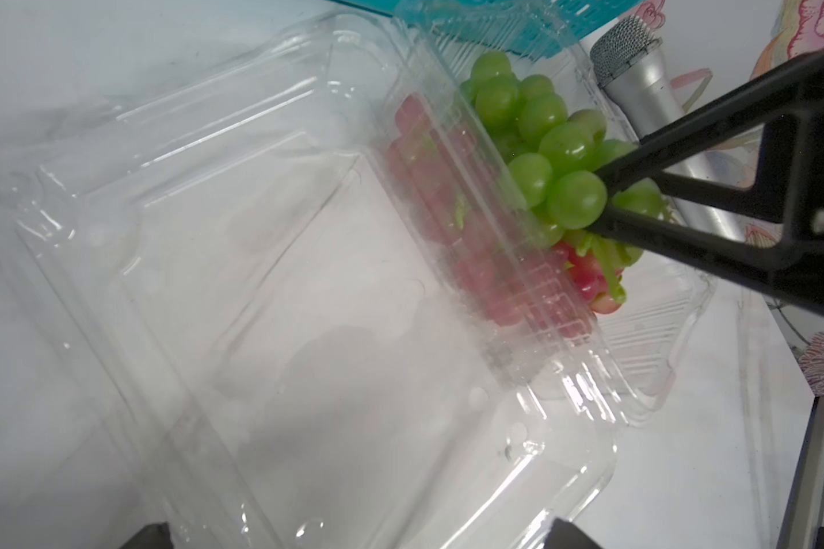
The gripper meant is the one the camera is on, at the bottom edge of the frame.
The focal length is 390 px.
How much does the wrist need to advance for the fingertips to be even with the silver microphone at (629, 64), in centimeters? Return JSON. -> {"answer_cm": 31.3}
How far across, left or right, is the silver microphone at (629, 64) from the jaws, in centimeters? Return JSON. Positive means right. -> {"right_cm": 22.1}
